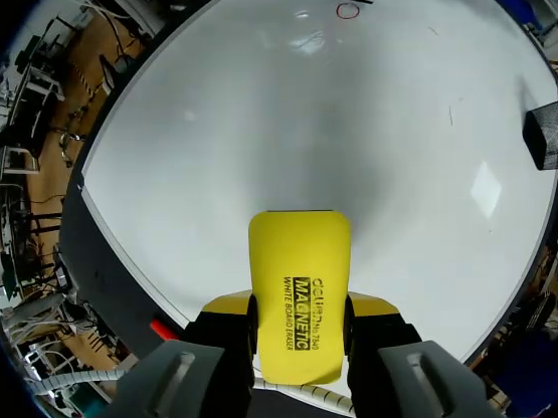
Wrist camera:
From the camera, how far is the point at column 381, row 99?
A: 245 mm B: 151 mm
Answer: B
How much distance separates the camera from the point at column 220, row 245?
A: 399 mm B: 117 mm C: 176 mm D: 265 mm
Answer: C
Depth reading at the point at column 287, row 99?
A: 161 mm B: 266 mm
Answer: A
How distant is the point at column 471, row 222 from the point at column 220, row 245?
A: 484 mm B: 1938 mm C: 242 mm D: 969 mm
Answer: C
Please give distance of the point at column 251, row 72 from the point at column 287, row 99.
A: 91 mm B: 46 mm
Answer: B
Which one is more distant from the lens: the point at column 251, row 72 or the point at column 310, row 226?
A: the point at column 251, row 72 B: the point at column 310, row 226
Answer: A
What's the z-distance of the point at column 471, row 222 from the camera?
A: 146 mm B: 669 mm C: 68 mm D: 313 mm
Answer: A
